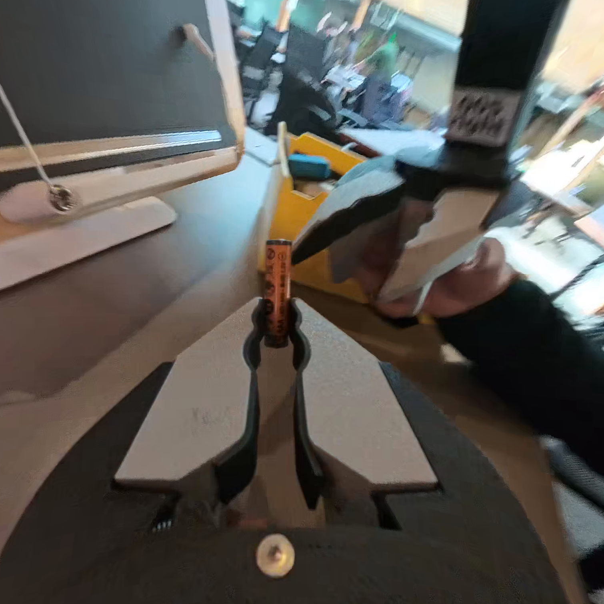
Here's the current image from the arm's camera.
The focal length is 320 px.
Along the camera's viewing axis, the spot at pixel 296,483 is 18 centimeters out.
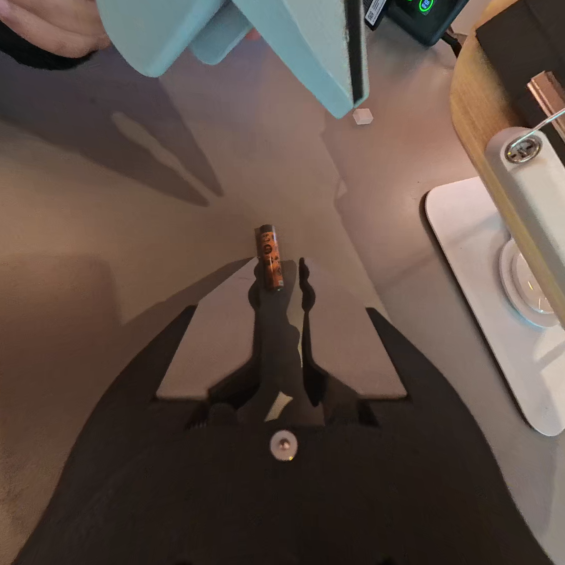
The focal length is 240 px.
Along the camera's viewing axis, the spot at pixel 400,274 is 19 centimeters out.
